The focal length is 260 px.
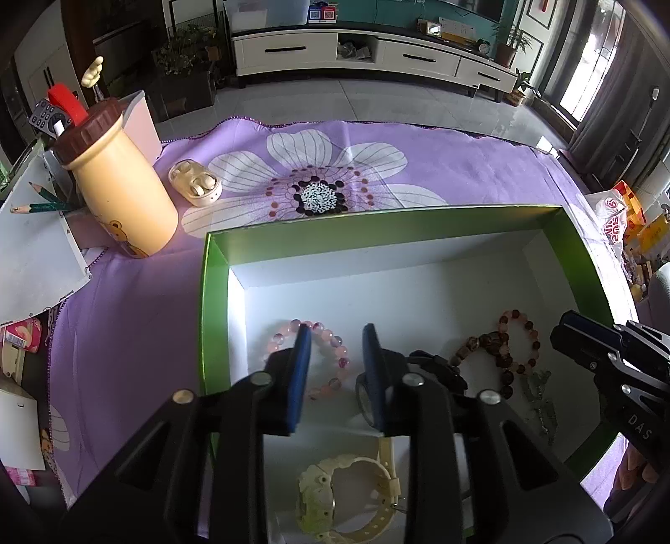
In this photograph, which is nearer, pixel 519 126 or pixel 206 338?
pixel 206 338

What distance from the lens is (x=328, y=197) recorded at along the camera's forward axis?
0.233 meters

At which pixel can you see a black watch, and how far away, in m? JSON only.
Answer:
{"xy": [438, 370], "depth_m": 0.152}

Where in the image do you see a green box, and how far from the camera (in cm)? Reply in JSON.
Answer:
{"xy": [216, 268], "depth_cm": 12.7}

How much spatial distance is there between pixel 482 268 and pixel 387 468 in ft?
0.583

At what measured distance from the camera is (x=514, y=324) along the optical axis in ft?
0.590

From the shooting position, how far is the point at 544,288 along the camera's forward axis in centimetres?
19.0

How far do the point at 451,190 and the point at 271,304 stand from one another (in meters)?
0.218

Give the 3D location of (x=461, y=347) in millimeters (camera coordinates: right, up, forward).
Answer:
(94, -61, 167)

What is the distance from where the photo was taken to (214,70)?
3.451ft

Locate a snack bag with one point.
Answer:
(612,222)

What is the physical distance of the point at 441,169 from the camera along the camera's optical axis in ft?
0.887

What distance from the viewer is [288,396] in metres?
0.074

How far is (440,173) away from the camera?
0.266 meters

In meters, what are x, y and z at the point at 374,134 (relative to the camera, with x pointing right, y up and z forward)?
(0.050, 0.166, 0.294)

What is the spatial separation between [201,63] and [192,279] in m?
1.657

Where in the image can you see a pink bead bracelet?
(279, 342)

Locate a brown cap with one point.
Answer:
(89, 132)

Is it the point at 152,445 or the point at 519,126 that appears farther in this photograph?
the point at 519,126

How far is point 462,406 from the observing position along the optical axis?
68 mm

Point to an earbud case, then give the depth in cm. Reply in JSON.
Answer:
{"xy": [195, 188], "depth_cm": 21.1}

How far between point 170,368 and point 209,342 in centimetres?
9.0

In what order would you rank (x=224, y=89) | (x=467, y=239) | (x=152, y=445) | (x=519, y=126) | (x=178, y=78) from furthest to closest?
1. (x=519, y=126)
2. (x=224, y=89)
3. (x=178, y=78)
4. (x=467, y=239)
5. (x=152, y=445)
